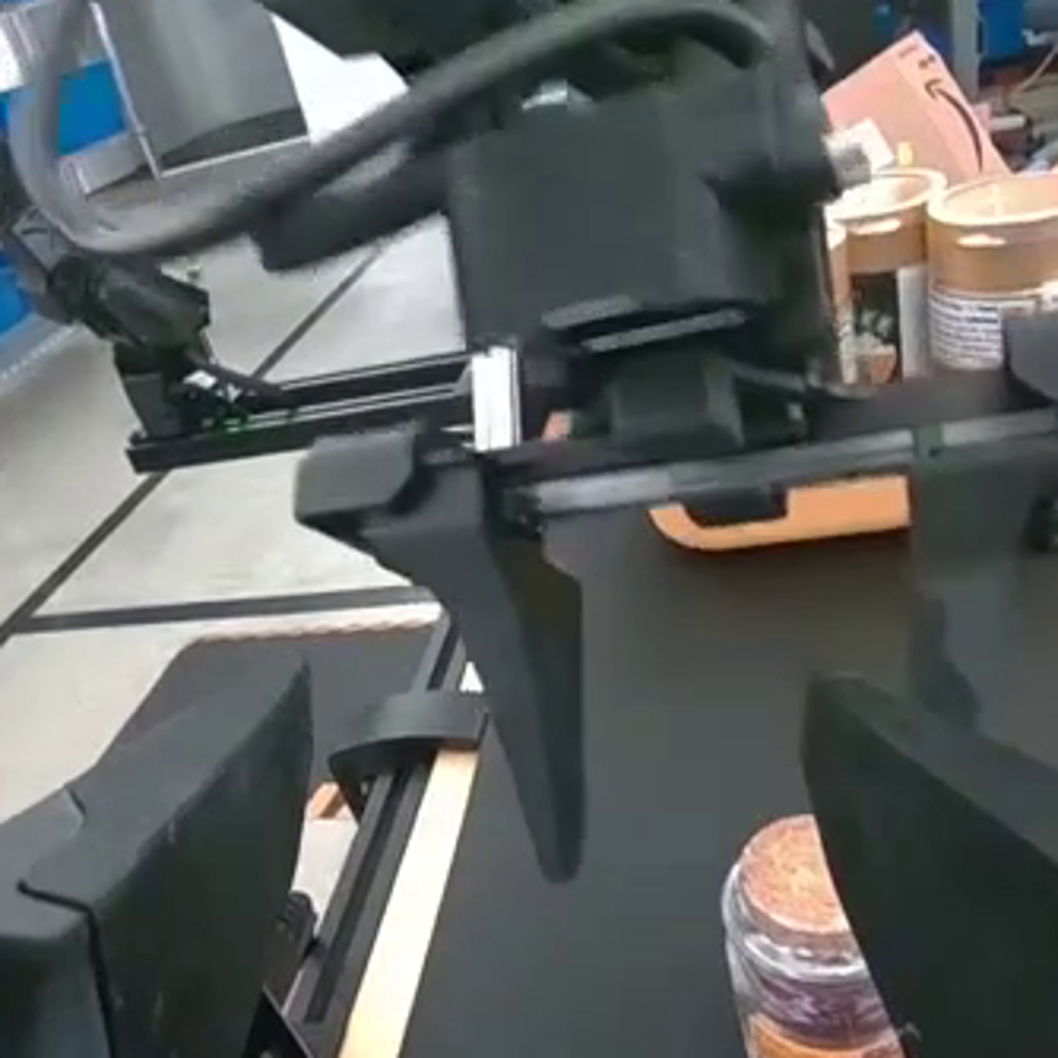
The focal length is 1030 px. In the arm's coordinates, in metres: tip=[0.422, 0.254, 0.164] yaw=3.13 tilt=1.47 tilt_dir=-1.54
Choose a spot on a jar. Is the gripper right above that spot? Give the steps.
Jar: at (815, 936)
Where the gripper would land: below the image
Gap right in the image: about 0.023 m
Gap up in the image: about 0.052 m
Image right, in the arm's axes = (cos(yaw), sin(yaw)) = (cos(3.13), sin(3.13)) = (-1.000, 0.012)
Image up, in the arm's axes = (-sin(yaw), cos(yaw)) = (-0.012, -1.000)
Move = gap right * image right + gap up * image up = 0.023 * (-1.000, 0.012) + 0.052 * (-0.012, -1.000) = (-0.024, -0.052) m
New position = tip + move = (0.422, 0.254) + (-0.024, -0.052) = (0.398, 0.202) m
Distance to move = sqrt((-0.024)^2 + (-0.052)^2) = 0.057 m
Lined up (within 0.02 m)? 0.057 >= 0.02, so no
